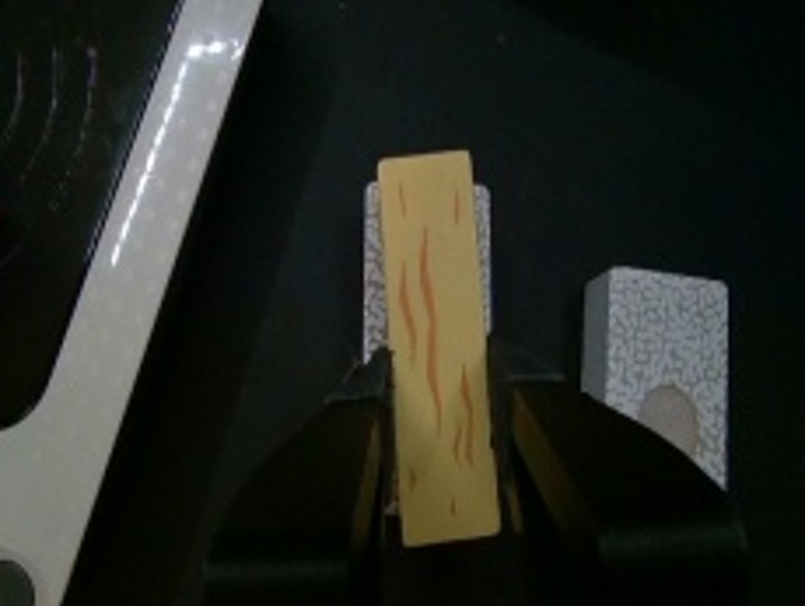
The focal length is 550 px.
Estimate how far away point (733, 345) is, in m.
0.169
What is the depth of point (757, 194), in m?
0.175
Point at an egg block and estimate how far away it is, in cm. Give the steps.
Location: (439, 334)
Edges: (389, 352), (483, 346)
Size in the image = √((483 - 389)² + (352 - 346)²) = 94 px
Real size ≈ 2.3 cm
Distance = focal length × real size / size in the image = 550 × 2.3 / 94 = 13.5 cm
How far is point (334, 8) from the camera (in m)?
0.181
